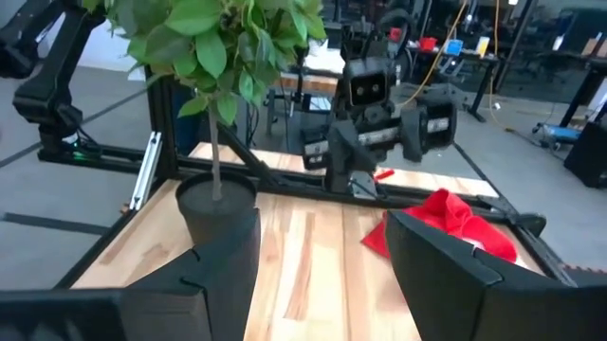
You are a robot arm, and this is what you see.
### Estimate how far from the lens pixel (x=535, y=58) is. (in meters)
4.198 meters.

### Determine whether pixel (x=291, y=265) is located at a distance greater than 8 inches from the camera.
Yes.

